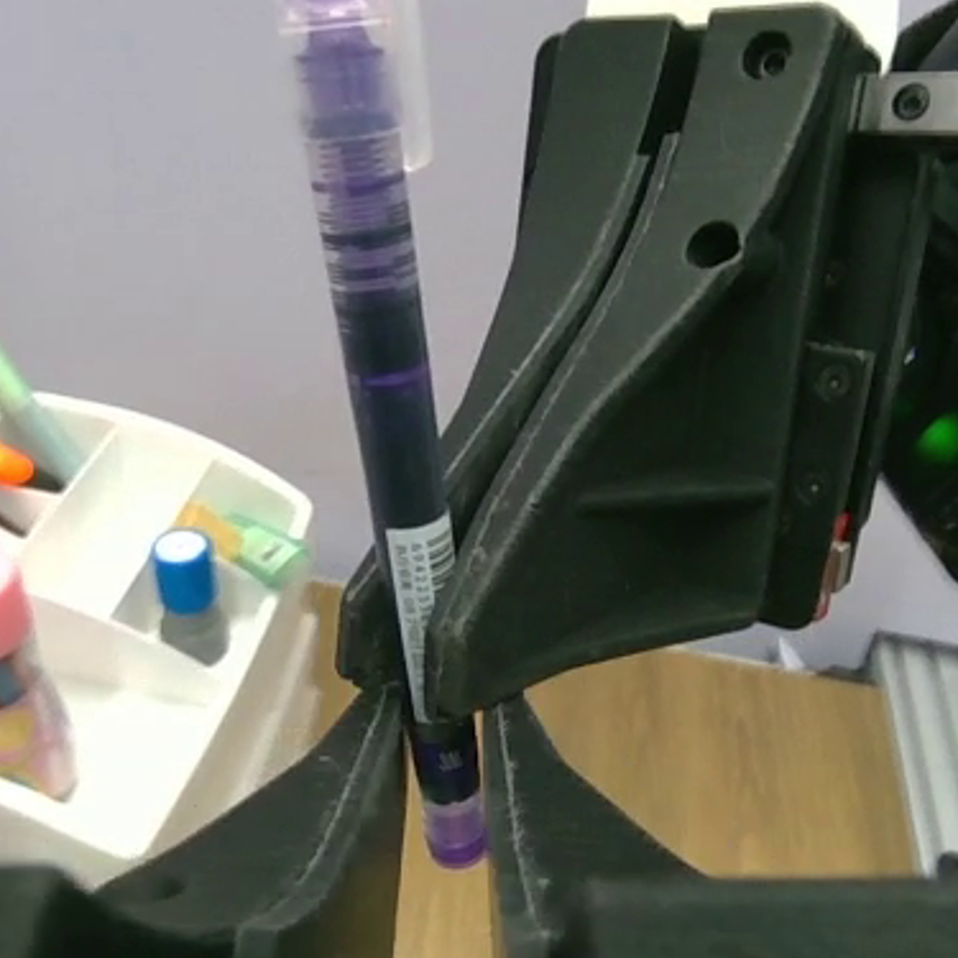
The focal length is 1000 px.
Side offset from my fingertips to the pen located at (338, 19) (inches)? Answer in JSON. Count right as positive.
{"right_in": -0.3}
